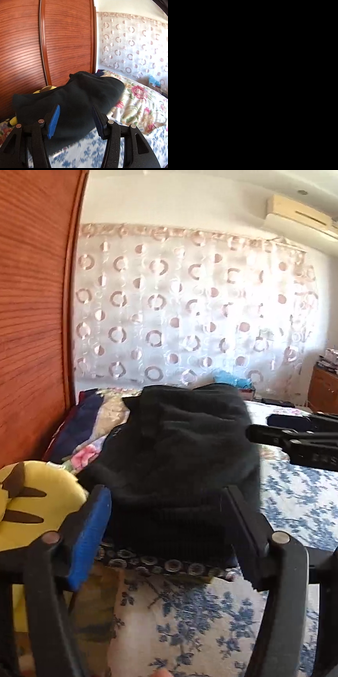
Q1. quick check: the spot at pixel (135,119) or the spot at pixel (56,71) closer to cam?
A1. the spot at pixel (135,119)

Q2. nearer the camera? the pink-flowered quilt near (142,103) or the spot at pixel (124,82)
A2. the pink-flowered quilt near (142,103)

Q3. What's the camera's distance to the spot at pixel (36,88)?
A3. 24.8 inches

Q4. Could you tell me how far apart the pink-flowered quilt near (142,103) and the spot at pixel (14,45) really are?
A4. 48.8 inches

